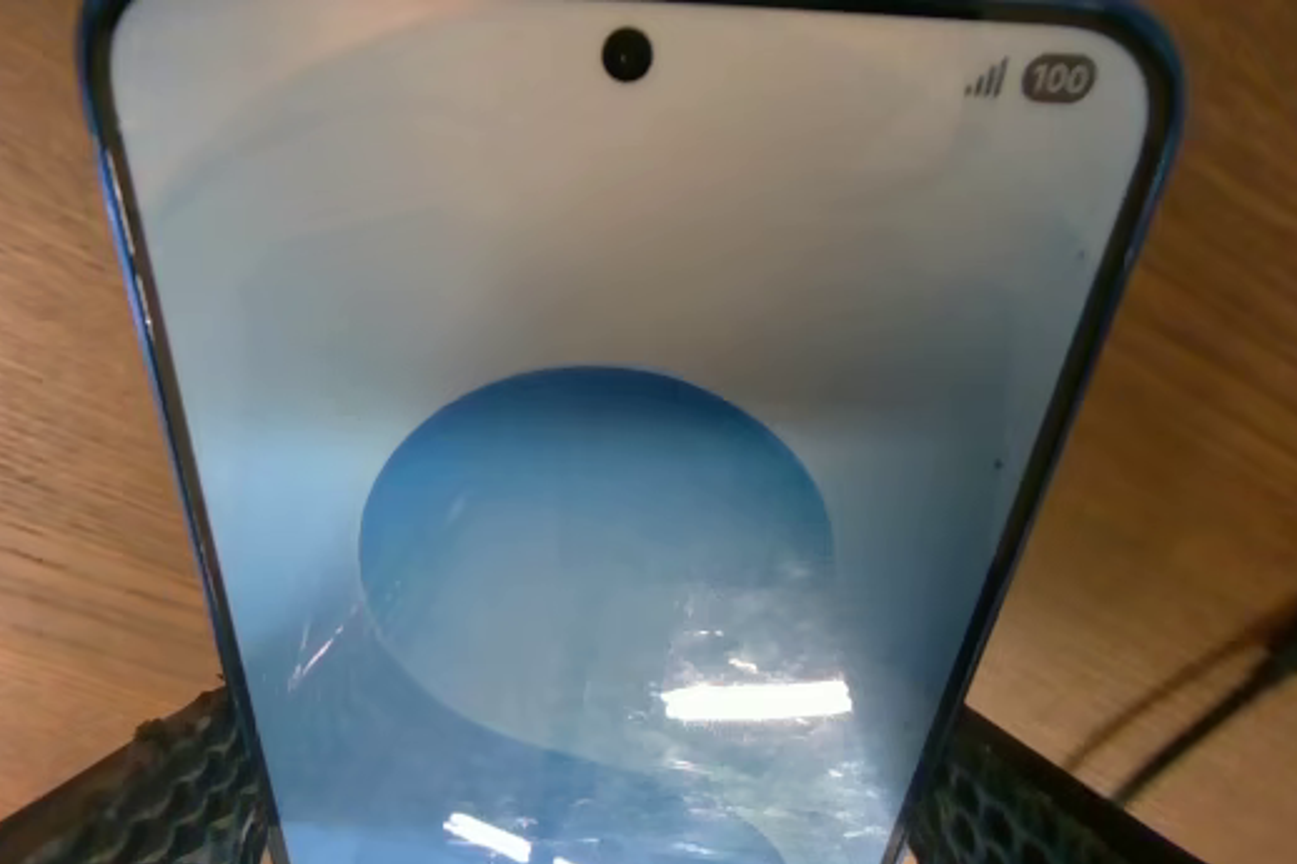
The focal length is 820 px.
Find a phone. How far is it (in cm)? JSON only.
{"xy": [629, 279], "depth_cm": 6.2}
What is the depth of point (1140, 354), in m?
0.169
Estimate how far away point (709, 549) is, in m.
0.074
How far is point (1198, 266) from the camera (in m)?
0.161
